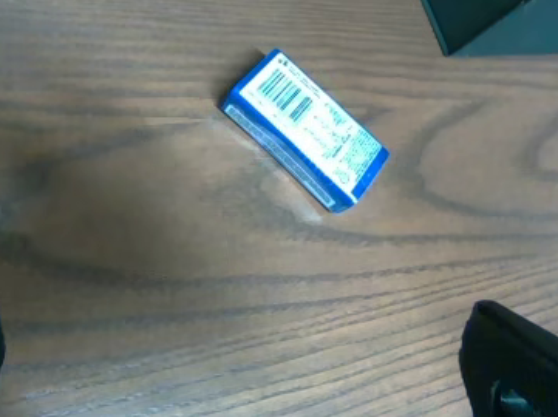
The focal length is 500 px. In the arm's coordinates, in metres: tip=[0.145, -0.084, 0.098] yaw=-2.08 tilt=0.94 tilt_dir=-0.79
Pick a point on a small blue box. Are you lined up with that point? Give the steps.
Small blue box: at (277, 104)
Going straight down, the gripper lands at: (122, 350)
Gap right in the image ≈ 0.057 m
Gap up in the image ≈ 0.105 m
Image right, in the arm's axes = (cos(yaw), sin(yaw)) = (cos(-2.08), sin(-2.08)) = (-0.487, -0.873)
Image up, in the arm's axes = (-sin(yaw), cos(yaw)) = (0.873, -0.487)
Move = gap right × image right + gap up × image up = 0.057 × (-0.487, -0.873) + 0.105 × (0.873, -0.487) = (0.064, -0.101) m
Goal = tip + move = (0.145, -0.084) + (0.064, -0.101) = (0.209, -0.185) m
Distance to move = √(0.064² + (-0.101)²) = 0.120 m
Lined up (within 0.02 m)? 0.120 ≥ 0.02, so no
